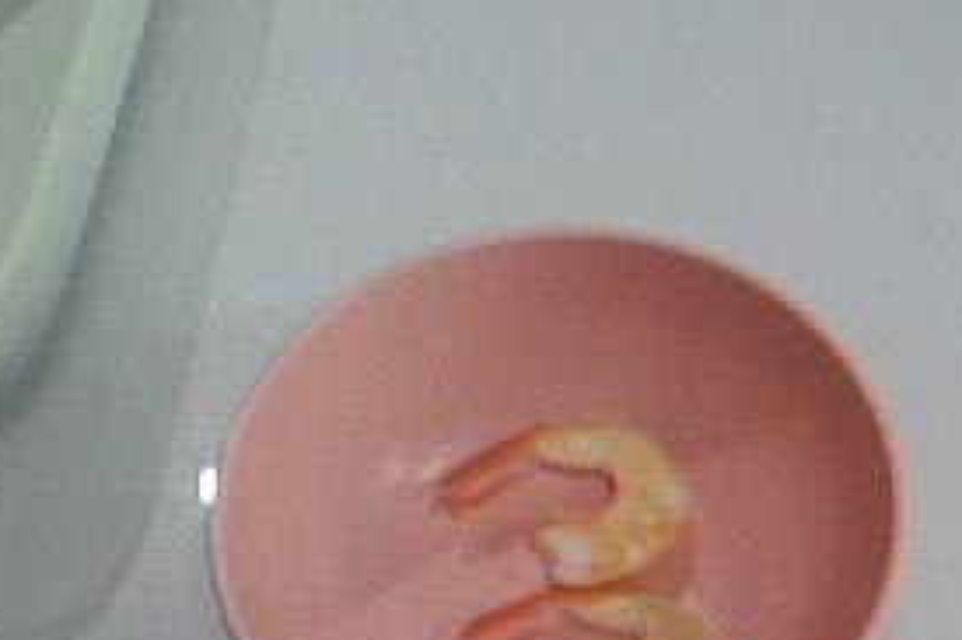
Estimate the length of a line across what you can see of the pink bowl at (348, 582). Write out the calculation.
True size ≈ 13.3 cm
Edges: (215, 504), (900, 525)
Size in pixels = √((900 - 215)² + (525 - 504)²) = 685 px
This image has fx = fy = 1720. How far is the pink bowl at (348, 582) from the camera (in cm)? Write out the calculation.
Distance = focal length · true size / size in pixels = 1720 · 13.3 / 685 = 33.4 cm
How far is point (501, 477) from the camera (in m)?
0.39
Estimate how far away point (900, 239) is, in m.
0.45
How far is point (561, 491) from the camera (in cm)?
39.1
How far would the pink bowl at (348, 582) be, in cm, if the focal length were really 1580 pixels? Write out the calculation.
Distance = focal length · true size / size in pixels = 1580 · 13.3 / 685 = 30.7 cm
